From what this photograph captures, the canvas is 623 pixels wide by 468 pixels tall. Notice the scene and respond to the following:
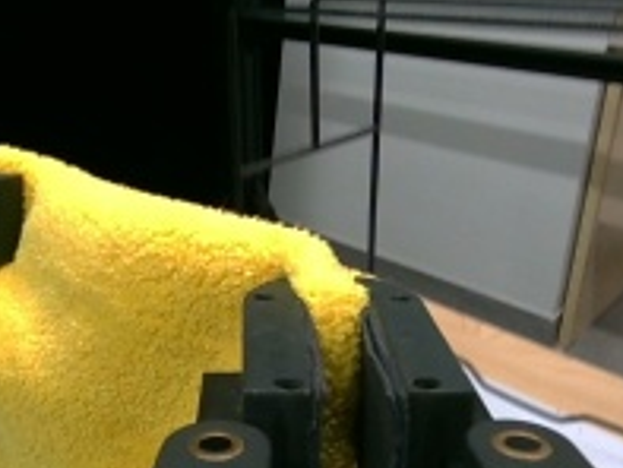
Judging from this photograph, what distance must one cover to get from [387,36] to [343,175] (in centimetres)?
59.0

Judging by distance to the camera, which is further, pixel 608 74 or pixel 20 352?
pixel 608 74

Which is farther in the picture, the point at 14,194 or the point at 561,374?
the point at 561,374

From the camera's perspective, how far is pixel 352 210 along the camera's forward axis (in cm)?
188.0

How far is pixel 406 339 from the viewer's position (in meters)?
0.089

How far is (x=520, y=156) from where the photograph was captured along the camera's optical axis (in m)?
1.538

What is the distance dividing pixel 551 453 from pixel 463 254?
167.5cm

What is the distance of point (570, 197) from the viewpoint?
149.1cm

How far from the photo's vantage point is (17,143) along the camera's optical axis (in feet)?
4.722

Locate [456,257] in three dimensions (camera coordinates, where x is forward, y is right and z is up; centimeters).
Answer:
(171.7, 35.3, -6.1)

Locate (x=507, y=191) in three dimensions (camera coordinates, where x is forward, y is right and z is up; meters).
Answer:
(1.578, 0.433, 0.092)

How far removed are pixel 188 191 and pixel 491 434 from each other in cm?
182.1

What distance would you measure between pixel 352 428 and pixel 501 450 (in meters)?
0.030

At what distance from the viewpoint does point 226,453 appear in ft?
0.210

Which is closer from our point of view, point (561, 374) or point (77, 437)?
point (77, 437)

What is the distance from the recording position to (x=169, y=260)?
5.01 inches

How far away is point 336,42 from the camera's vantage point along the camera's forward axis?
55.38 inches

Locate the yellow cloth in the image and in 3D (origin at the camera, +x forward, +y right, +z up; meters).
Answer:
(118, 339), at (0.139, -0.040, -0.022)
